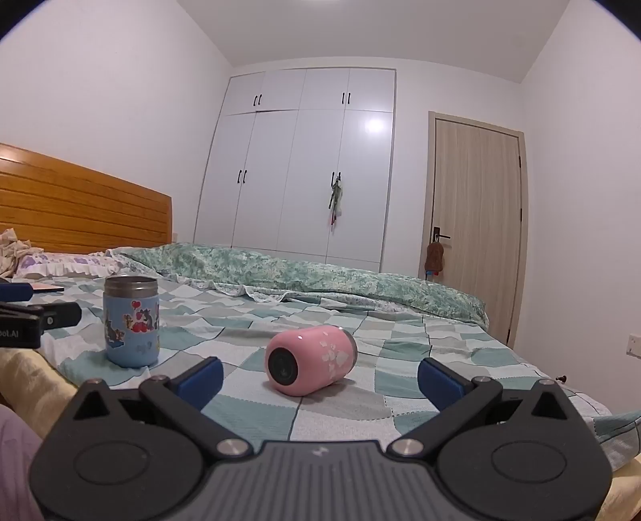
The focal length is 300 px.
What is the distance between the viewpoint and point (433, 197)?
2.251 meters

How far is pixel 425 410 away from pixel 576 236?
1.946 meters

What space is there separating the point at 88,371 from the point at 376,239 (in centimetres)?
226.0

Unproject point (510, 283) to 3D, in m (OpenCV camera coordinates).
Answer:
(1.554, -0.049, 2.147)

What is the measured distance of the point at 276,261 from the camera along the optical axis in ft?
4.626

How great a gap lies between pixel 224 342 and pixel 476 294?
2.211 meters

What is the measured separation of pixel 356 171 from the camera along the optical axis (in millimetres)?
2362

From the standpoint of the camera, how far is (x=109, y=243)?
156.0cm

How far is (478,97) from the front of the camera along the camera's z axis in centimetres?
210.8

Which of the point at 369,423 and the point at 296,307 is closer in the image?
the point at 369,423

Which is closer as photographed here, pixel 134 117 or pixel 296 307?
pixel 296 307

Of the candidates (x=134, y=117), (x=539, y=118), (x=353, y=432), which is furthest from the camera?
(x=539, y=118)

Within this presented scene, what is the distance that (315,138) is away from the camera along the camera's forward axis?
2419 millimetres

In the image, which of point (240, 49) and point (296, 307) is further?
point (240, 49)

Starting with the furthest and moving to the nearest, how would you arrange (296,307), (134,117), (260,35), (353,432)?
(260,35), (134,117), (296,307), (353,432)

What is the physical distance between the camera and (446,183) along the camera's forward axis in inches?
87.61

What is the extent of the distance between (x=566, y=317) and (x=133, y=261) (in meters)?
2.583

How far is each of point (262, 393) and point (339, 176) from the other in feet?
7.640

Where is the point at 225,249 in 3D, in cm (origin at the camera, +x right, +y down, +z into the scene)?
(-52.3, -21.1, 151.5)

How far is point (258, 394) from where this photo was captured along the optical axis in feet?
1.094

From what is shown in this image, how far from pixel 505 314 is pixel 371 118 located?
6.732ft

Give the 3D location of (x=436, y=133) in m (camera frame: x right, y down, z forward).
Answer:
(0.974, -1.350, 2.215)

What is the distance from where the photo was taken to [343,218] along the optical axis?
7.875ft
